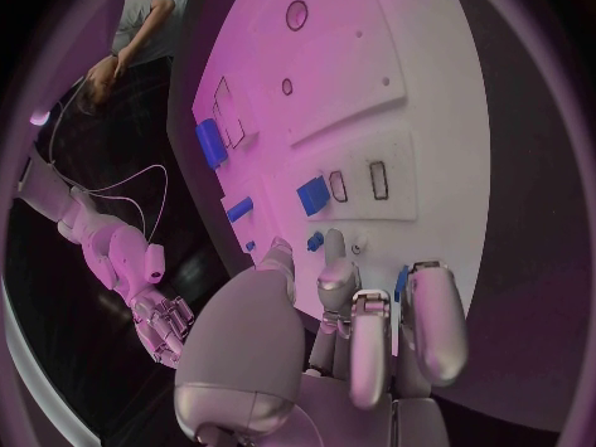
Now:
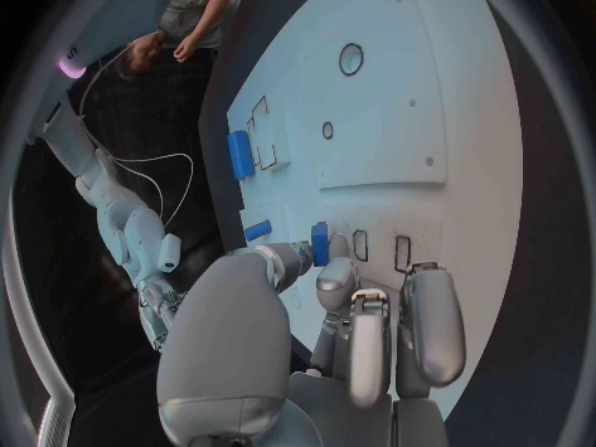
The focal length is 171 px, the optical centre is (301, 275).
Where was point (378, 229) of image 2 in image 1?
[351, 164]
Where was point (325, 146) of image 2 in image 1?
[287, 103]
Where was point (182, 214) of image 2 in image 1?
[165, 225]
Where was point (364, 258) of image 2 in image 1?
[344, 199]
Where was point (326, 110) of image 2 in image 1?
[282, 68]
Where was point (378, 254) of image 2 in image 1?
[356, 190]
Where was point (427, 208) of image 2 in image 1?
[394, 128]
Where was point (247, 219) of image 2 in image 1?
[228, 204]
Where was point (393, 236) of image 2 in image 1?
[367, 165]
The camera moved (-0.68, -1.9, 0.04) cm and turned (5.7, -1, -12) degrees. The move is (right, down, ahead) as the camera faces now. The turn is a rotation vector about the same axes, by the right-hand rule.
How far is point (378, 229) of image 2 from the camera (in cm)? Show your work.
Match in image 1: (351, 164)
Lens distortion: too large to triangulate
Depth ≈ 12.3 cm
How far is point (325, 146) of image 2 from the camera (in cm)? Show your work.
Match in image 1: (287, 103)
Lens distortion: too large to triangulate
Depth ≈ 13.2 cm
